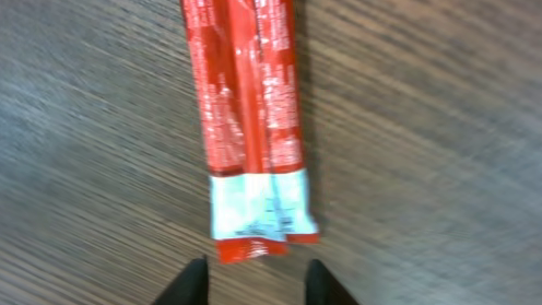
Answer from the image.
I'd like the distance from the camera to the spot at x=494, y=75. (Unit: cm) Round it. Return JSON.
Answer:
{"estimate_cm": 9}
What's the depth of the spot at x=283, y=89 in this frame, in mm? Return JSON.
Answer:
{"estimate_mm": 88}
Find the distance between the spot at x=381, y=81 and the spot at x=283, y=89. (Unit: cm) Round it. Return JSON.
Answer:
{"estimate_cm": 3}
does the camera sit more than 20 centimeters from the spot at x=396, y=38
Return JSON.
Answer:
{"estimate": false}
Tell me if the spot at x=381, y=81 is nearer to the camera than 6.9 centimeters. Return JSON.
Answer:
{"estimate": false}
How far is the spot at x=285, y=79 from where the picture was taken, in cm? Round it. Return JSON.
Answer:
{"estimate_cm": 9}
